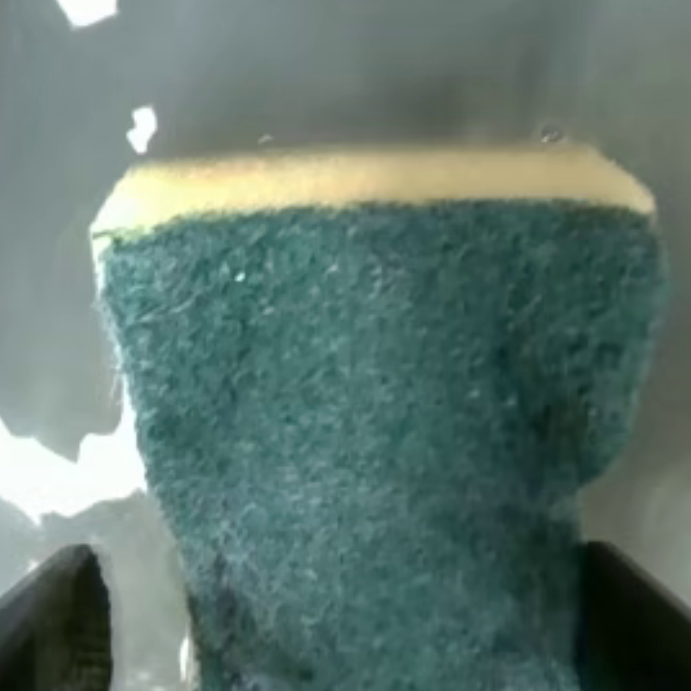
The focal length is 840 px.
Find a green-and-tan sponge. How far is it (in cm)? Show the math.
Pixel: (382, 305)
Edge pixels: (146, 456), (615, 450)
Span in the image = sqrt((615 - 146)^2 + (456 - 450)^2) = 469 px
Physical span ≈ 4.7 cm
Distance from the camera = focal length * physical span / span in the image = 840 * 4.7 / 469 = 8.4 cm
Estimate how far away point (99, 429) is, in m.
0.114
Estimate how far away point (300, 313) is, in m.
0.078
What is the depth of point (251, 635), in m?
0.091
